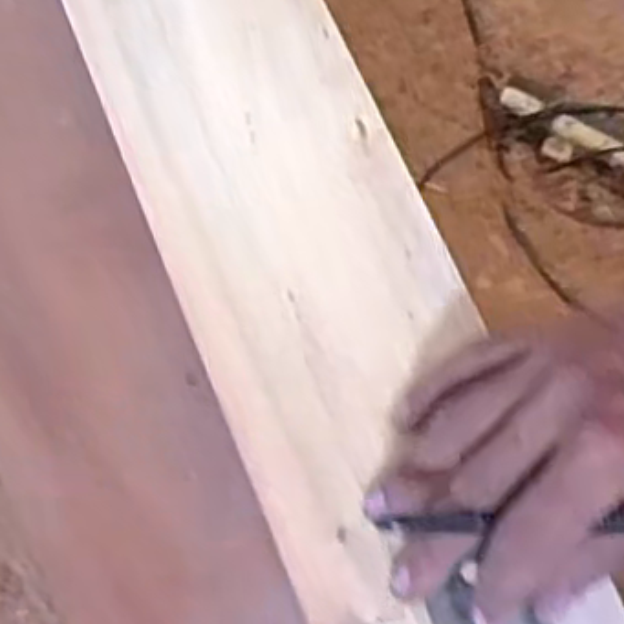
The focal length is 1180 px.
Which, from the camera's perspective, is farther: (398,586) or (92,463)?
(92,463)

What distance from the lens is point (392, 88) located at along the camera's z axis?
1.373 m

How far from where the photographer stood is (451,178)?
132.8 centimetres

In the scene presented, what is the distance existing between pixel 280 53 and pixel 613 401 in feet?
0.741

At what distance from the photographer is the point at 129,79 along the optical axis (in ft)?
1.748

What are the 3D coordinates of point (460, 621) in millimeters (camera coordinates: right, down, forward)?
(53, 111, 426)

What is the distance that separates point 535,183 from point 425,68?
0.645 ft

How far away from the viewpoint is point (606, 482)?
0.383m

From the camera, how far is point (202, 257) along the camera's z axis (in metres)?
0.502

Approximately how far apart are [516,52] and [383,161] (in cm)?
95.9

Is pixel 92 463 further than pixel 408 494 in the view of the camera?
Yes

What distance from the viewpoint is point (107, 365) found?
1.711ft

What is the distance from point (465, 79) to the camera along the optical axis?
138.1cm

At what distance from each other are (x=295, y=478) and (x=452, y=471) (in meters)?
0.071

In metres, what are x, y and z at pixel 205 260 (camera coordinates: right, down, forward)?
(-0.045, -0.022, 0.501)

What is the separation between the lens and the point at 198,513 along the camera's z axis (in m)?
0.487

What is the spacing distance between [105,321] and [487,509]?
0.210 m

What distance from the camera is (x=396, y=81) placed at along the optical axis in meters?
1.375

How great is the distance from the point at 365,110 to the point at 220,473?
16.5 centimetres

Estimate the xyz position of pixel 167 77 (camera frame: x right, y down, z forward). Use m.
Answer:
(-0.065, -0.105, 0.528)
